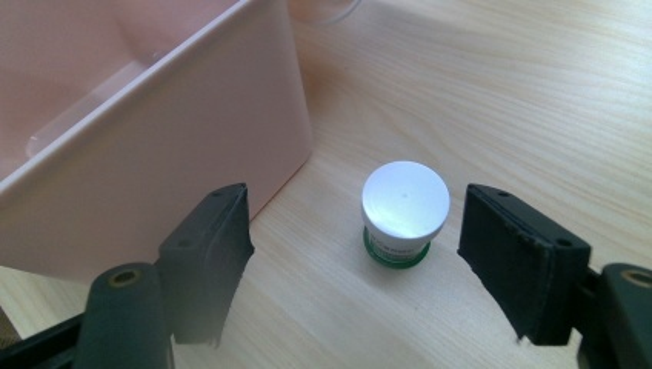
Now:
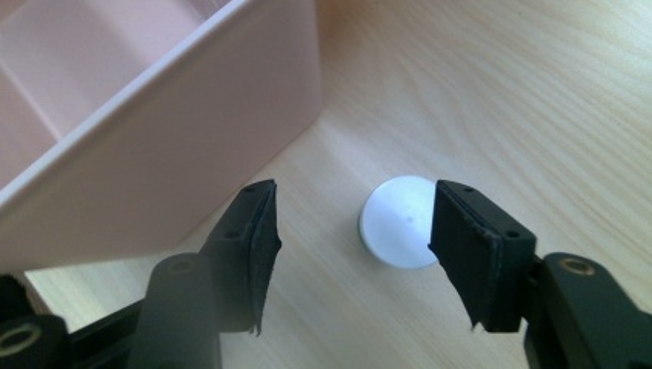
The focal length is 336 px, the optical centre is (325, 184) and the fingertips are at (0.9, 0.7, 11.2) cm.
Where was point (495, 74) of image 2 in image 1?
[460, 101]
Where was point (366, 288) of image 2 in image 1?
[386, 301]
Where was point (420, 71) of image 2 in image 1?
[393, 108]
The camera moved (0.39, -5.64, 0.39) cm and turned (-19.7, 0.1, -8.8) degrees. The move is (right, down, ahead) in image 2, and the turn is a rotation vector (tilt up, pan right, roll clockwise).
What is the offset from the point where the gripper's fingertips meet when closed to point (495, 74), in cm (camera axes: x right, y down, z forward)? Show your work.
Same point in image 1: (460, 101)
Lens distortion: small
Without the rotation = (460, 101) rotated by (19.7, -0.1, 8.8) degrees = (502, -11)
Shift in y = -11 - 74 = -85 px
Pixels from centre = -11 - 184 = -195 px
Depth = (focal length * move down - pixels from centre * move ahead) / shift = (336 * (-5.64) - (-195) * 0.39) / (-85) = (-1895.04 - (-76.05)) / (-85) = -1818.99 / (-85) = 21.4 cm
Right of the camera ≈ 11.0 cm
Down from the camera ≈ -7.1 cm
Offset = (right, down, depth) - fingertips = (11.0, -7.1, 21.4) - (0.9, 0.7, 11.2) = (10.1, -7.8, 10.2) cm
Between the fingers? no
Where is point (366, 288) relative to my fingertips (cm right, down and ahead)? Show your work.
Same point in image 1: (386, 301)
Lens distortion: small
Without the rotation = (386, 301) rotated by (19.7, -0.1, 8.8) degrees = (373, 189)
Shift in y = 189 - 288 = -99 px
Pixels from centre = 189 - 184 = 5 px
Depth = (focal length * move down - pixels from centre * move ahead) / shift = (336 * (-5.64) - 5 * 0.39) / (-99) = (-1895.04 - 1.95) / (-99) = -1896.99 / (-99) = 19.2 cm
Right of the camera = (x - centre x) * depth / focal length = (366 - 325) * 19.2 / 336 = 2.3 cm
Down from the camera = (y - centre y) * depth / focal length = (288 - 184) * 19.2 / 336 = 5.9 cm
Offset = (right, down, depth) - fingertips = (2.3, 5.9, 19.2) - (0.9, 0.7, 11.2) = (1.4, 5.2, 8.0) cm
Between the fingers? no
